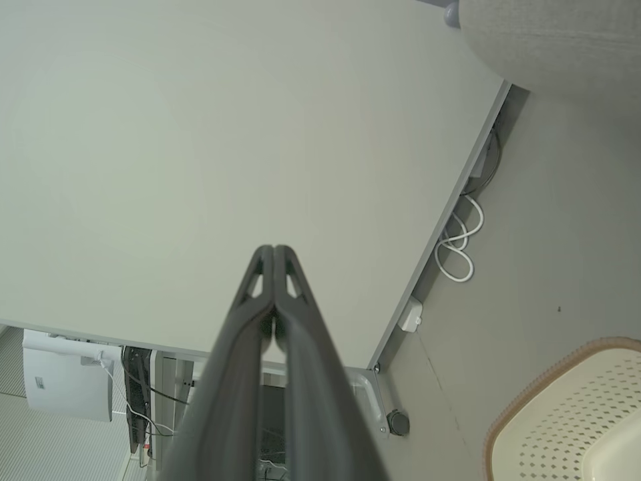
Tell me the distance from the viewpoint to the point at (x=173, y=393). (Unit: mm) 1197 mm or so.
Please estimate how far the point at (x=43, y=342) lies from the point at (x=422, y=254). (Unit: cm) roughly 126.3 cm
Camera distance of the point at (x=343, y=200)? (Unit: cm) Roughly 75.5 cm.
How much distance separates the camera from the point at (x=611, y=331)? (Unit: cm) Its depth is about 49.1 cm.
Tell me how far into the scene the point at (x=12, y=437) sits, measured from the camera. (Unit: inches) It's roughly 75.8 in from the lens.
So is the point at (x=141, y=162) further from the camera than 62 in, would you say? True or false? False
